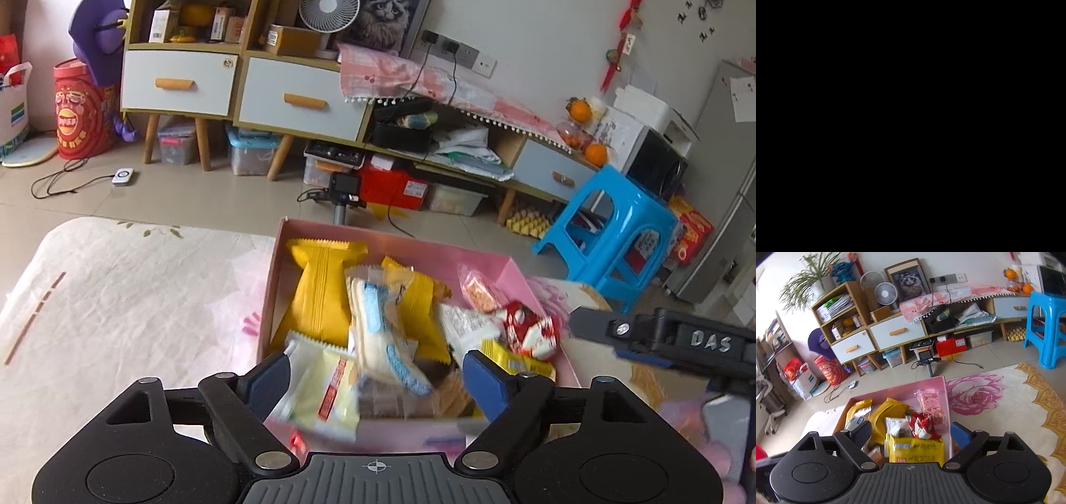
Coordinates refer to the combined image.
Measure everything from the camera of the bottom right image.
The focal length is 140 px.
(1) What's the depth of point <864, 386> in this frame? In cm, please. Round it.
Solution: Point <864, 386> sits about 114 centimeters away.
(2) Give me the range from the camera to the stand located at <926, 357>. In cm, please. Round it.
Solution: About 91 centimeters from the camera.
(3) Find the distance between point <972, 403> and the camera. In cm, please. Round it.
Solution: The depth is 28 centimeters.
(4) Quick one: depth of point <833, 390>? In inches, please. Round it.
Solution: 51 inches or so.
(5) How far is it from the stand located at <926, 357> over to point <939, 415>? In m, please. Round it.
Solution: That's roughly 0.71 meters.
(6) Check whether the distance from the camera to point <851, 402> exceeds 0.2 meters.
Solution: yes
